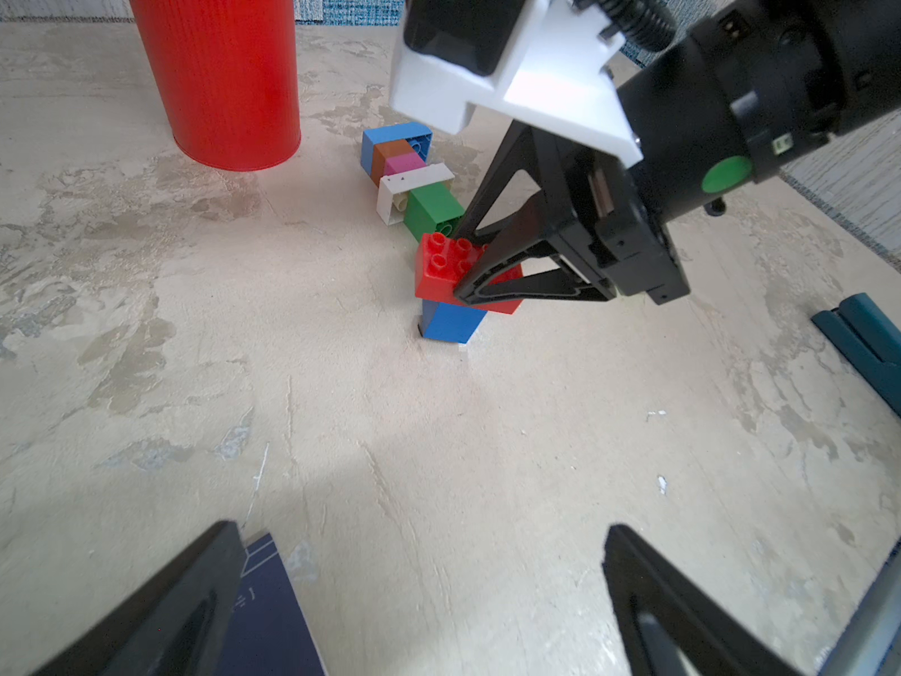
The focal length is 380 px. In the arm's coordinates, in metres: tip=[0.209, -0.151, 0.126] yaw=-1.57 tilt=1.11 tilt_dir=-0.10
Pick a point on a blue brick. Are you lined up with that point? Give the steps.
Blue brick: pixel (454, 323)
Going straight down, the gripper lands at: (384, 582)
Error right in the image ≈ 0.034 m
Error up in the image ≈ 0.134 m
Image right, in the arm's axes = (cos(yaw), sin(yaw)) = (cos(-1.57), sin(-1.57)) = (0.001, -1.000)
Image up, in the arm's axes = (-sin(yaw), cos(yaw)) = (1.000, 0.001)
Move = error right × image right + error up × image up = 0.034 × (0.001, -1.000) + 0.134 × (1.000, 0.001) = (0.134, -0.034) m
New position = tip + move = (0.209, -0.151) + (0.134, -0.034) = (0.343, -0.185) m
Length of the move = √(0.134² + (-0.034)²) = 0.138 m
Lined up (within 0.02 m)? 0.138 ≥ 0.02, so no
